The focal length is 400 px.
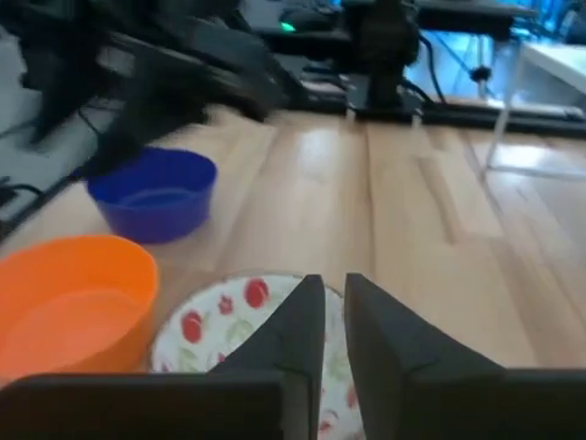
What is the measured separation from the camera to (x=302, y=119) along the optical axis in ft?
2.11

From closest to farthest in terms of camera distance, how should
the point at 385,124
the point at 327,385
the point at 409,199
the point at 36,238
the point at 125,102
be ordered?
the point at 125,102, the point at 327,385, the point at 36,238, the point at 409,199, the point at 385,124

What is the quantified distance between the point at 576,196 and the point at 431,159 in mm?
178

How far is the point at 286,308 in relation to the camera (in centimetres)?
8.2

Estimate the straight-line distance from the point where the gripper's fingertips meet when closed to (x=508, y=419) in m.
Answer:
0.07

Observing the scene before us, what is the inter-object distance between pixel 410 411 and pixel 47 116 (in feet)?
0.85

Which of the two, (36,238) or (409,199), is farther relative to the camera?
(409,199)

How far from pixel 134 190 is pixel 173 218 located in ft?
0.33

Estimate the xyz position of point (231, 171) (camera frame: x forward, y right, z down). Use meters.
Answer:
(0.484, -0.074, -0.058)

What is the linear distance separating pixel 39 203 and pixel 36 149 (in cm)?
20.0

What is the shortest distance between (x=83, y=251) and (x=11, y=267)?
0.04 m

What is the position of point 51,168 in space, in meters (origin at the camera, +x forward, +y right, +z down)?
(0.468, -0.281, -0.061)

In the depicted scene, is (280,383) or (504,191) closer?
(280,383)

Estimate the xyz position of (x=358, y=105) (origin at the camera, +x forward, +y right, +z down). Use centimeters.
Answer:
(64.3, 10.6, -18.4)

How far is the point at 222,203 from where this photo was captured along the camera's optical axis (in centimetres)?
42.5

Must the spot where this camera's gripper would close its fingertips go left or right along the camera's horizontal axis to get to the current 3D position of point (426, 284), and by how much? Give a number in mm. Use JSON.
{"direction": "right", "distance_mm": 101}

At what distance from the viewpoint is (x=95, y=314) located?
28.9cm

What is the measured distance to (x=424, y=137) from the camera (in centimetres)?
60.3

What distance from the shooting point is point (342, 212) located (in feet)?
1.38

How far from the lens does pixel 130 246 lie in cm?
28.7

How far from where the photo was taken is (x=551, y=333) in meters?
0.30

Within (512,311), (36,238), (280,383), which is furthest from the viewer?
(36,238)

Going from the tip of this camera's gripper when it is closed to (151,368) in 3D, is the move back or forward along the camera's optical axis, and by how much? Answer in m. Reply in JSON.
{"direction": "forward", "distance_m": 0.087}

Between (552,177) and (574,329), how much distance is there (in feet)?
0.93

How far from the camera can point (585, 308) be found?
31.8cm

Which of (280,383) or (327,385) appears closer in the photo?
(280,383)

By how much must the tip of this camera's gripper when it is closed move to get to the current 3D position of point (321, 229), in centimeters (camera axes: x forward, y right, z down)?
(28.5, 1.6, -1.1)
